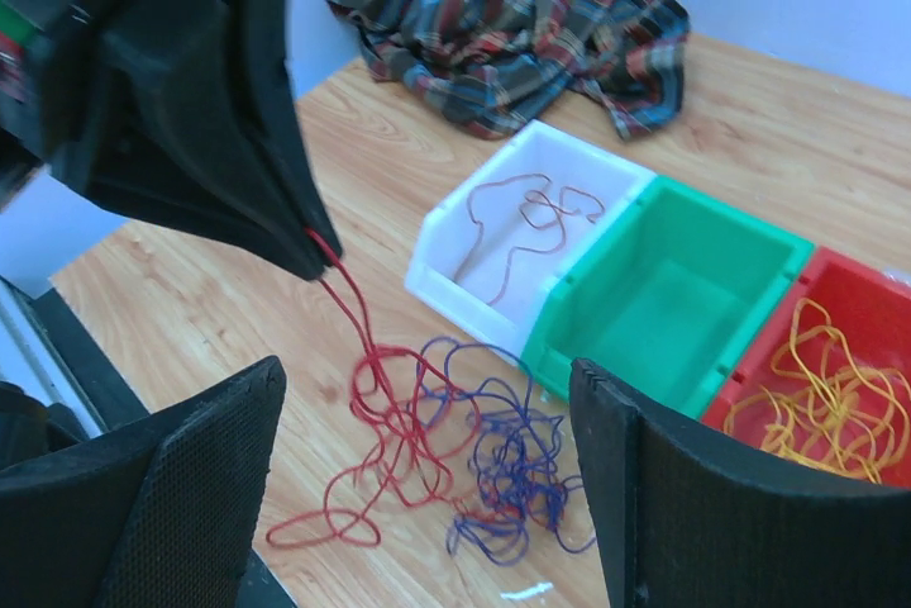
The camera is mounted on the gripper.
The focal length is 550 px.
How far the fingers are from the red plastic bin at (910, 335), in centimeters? Something like 36.8 centimeters.
